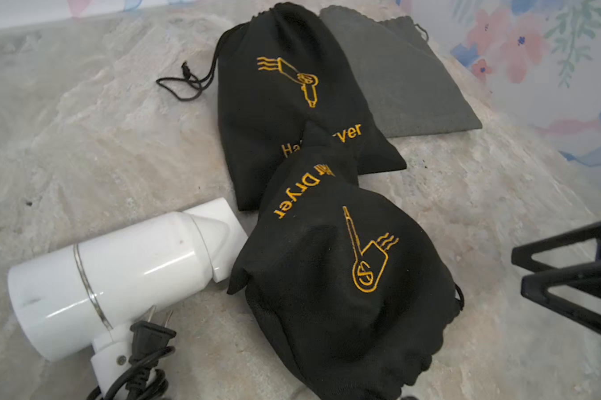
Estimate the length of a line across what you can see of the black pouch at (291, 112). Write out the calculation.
True size: about 15.9 cm
Opposite edges: (224, 150), (354, 78)
Apparent size = sqrt((354 - 224)^2 + (150 - 78)^2) = 149 px
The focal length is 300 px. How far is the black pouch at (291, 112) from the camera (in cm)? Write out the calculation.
Depth = focal length * true size / apparent size = 300 * 15.9 / 149 = 32.0 cm
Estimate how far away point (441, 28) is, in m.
0.619
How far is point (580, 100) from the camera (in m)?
0.500
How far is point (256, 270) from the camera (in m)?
0.210
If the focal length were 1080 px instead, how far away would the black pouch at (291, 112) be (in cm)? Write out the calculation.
Depth = focal length * true size / apparent size = 1080 * 15.9 / 149 = 115.2 cm
